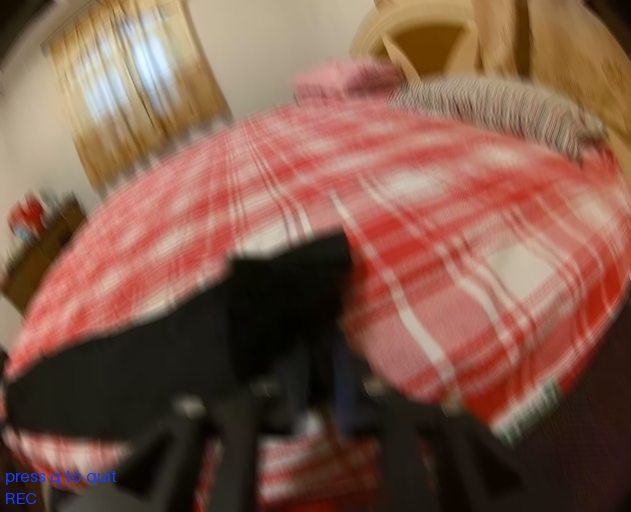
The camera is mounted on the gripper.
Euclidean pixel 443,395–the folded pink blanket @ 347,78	118 cm
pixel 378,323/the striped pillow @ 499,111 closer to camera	pixel 378,323
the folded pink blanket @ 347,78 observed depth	91 cm
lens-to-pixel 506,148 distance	28 cm
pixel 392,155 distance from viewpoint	37 cm
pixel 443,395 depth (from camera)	9 cm
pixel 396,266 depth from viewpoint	16 cm
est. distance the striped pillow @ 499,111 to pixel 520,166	30 cm
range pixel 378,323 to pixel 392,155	32 cm
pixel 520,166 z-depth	22 cm
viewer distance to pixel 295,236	24 cm
